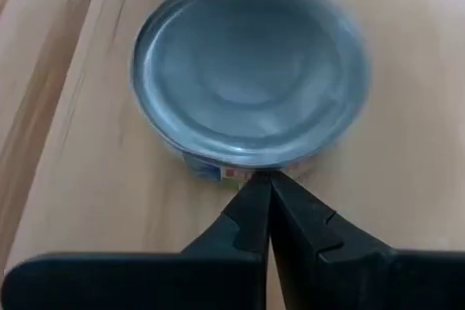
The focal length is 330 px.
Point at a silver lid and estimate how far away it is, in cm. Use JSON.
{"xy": [249, 71], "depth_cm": 13.2}
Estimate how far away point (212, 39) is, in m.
0.13
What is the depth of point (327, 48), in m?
0.13
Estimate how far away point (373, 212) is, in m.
0.13
